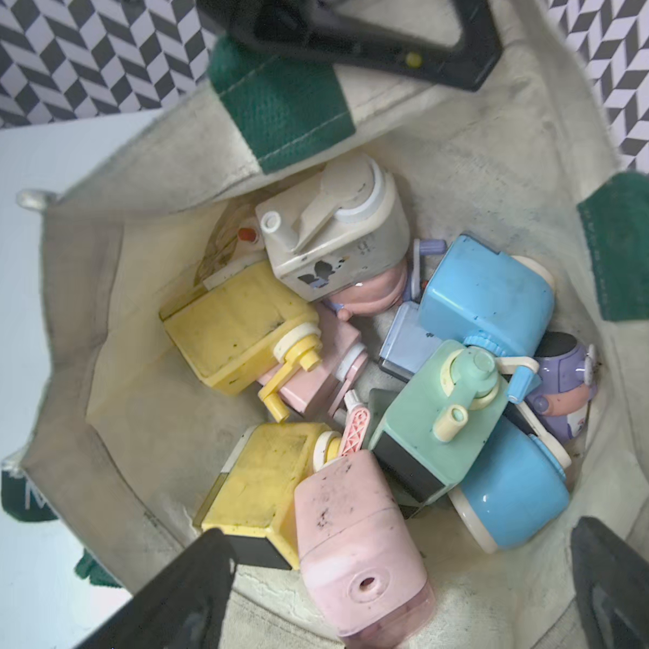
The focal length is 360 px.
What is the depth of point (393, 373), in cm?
29.3
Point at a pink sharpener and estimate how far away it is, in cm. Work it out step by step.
Position in the image: (361, 550)
Edges: (303, 582), (409, 533)
Size in pixels = √((409 - 303)² + (582 - 533)²) = 117 px
True size ≈ 5.8 cm
Distance = focal length × true size / size in pixels = 360 × 5.8 / 117 = 17.8 cm
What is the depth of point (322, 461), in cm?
23.6
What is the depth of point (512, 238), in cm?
24.8
